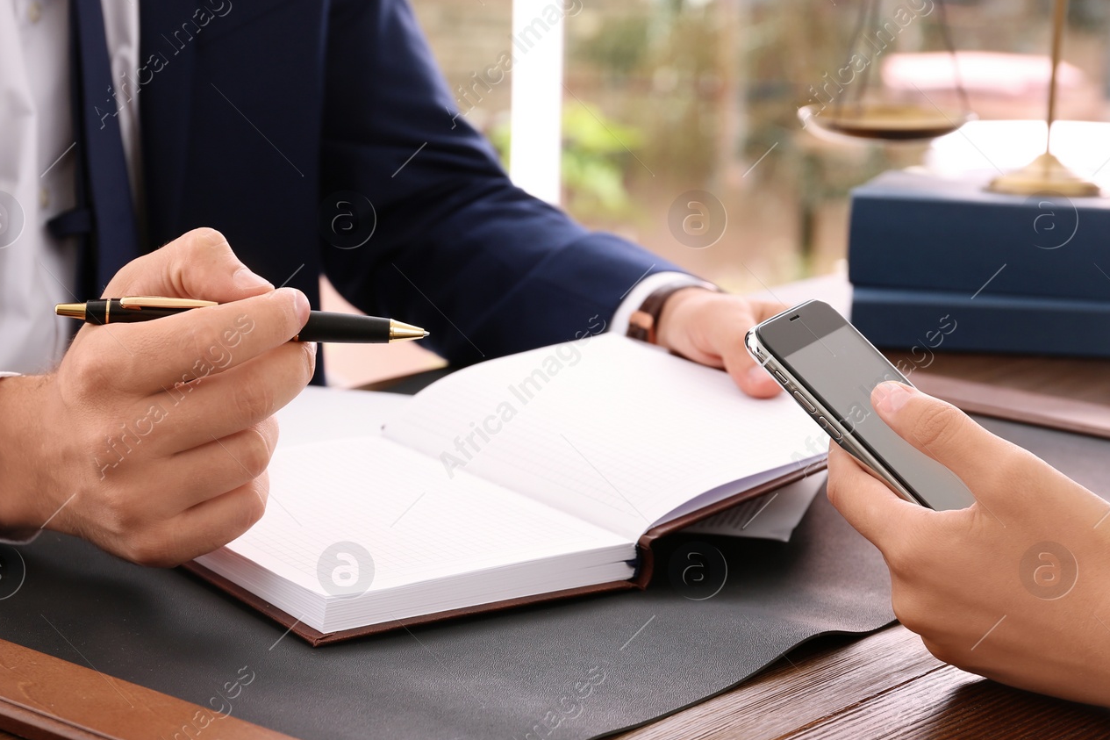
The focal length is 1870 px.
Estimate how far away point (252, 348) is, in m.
0.643
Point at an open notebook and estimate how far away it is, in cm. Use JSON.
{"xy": [510, 486], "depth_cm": 75.0}
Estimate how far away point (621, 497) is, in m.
0.718
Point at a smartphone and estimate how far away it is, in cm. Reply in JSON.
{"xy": [845, 399], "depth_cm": 68.0}
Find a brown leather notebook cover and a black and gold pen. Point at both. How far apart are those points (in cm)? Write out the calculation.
Brown leather notebook cover: pixel (463, 611), depth: about 65.9 cm
Black and gold pen: pixel (308, 334), depth: about 67.5 cm
Difference across the image: about 11.4 cm
Depth difference = 67.5 - 65.9 = 1.6 cm
Straight-line distance = sqrt(difference across the image^2 + depth difference^2) = sqrt(11.4^2 + 1.6^2) = 11.5 cm
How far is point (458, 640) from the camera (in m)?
0.646
